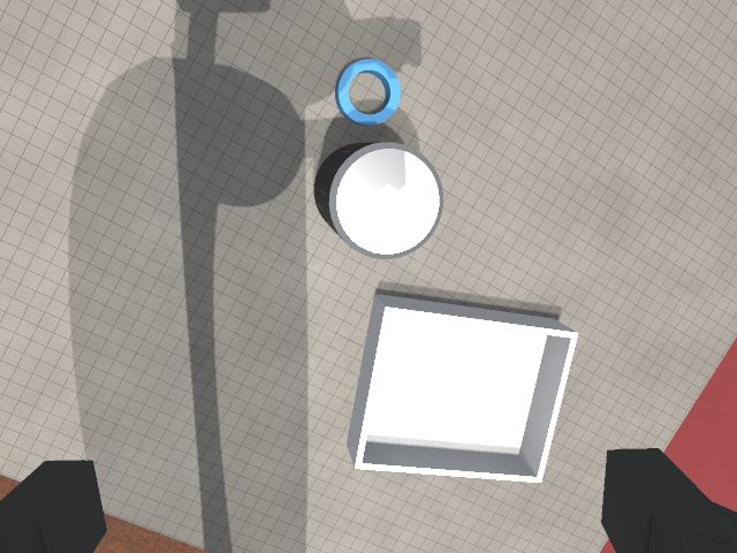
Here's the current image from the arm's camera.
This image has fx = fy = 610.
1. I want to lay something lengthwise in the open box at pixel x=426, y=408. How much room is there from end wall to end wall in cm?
15.4 cm
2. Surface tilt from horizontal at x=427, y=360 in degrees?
0°
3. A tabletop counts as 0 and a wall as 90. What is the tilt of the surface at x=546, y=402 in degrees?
90°
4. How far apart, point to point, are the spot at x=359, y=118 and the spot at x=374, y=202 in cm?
10.6 cm
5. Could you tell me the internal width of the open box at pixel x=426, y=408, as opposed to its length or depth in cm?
12.5 cm
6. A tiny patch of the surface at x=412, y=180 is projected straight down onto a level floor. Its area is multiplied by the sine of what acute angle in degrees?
90°
